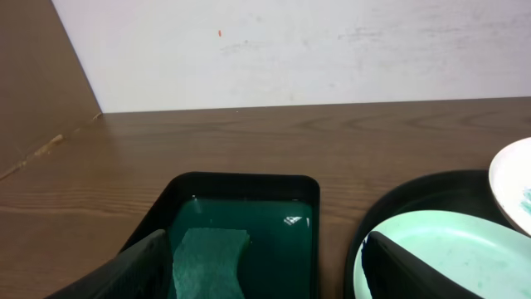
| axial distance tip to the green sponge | 12 cm |
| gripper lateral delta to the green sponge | 6 cm to the left |
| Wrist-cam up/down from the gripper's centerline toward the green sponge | down |
